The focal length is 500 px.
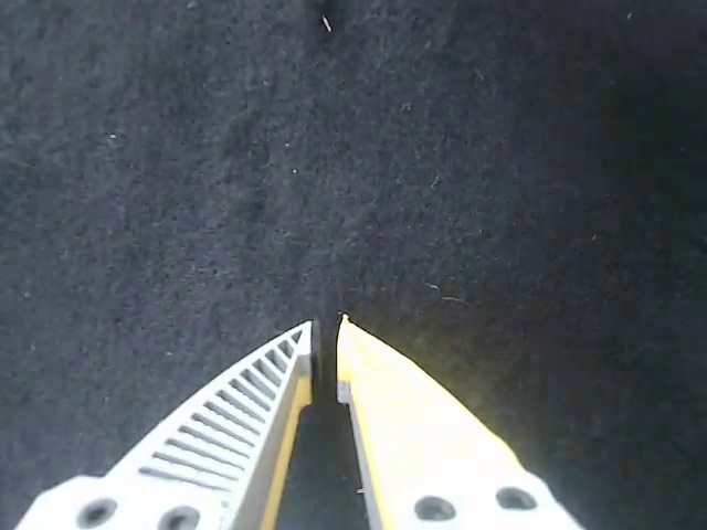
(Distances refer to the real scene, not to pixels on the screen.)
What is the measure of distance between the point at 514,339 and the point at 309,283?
5.8cm

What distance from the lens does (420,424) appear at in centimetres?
9.0

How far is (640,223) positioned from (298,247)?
0.095m

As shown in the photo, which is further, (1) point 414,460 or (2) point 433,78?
(2) point 433,78

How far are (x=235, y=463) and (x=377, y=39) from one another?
12.0 centimetres

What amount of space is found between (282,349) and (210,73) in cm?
8.5

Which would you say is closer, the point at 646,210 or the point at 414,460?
the point at 414,460

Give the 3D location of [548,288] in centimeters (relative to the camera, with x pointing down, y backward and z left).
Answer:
(0.8, -13.8, -5.7)

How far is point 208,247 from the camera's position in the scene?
14.3 cm

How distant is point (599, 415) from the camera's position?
0.441ft

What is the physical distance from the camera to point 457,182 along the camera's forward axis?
142mm

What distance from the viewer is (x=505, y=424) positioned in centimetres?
13.5

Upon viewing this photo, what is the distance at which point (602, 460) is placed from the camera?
0.437 ft

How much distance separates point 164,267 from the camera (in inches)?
5.63

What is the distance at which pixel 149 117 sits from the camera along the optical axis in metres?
0.148

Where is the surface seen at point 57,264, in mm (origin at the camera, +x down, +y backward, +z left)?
(1, -145, 81)

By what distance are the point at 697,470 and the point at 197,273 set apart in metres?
0.145

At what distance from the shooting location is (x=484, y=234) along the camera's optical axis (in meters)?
0.140

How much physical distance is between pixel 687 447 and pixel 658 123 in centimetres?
8.9

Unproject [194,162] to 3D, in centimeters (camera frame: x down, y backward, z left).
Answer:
(-2.8, -14.6, 4.2)

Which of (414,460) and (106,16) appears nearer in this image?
(414,460)
